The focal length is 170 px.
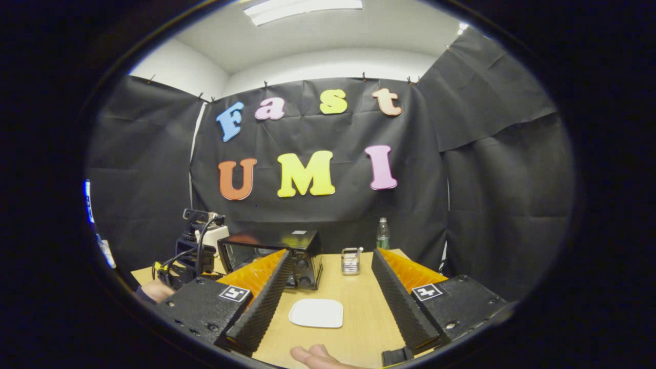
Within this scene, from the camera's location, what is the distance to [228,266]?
1.434 ft

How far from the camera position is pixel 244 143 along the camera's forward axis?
1023 mm

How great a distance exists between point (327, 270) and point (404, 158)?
0.827 meters

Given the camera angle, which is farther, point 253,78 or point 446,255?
point 253,78

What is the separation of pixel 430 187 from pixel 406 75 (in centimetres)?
121.4

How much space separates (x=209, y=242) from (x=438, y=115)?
1.657m

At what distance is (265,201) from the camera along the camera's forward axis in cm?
96.0

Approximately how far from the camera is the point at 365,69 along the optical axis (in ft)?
3.608

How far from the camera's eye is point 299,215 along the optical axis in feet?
3.092

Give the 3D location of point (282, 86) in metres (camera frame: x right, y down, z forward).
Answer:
(-0.381, -0.929, 1.060)

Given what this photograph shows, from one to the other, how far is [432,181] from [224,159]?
1.418 metres

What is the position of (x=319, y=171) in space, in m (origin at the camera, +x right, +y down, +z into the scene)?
(-0.061, -0.113, 0.980)

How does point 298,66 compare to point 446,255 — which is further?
point 298,66

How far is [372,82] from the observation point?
1041 millimetres

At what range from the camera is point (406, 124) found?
3.090 feet

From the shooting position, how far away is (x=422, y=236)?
850 millimetres

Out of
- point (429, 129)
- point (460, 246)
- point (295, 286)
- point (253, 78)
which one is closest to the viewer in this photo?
point (295, 286)

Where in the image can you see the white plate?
(316, 313)
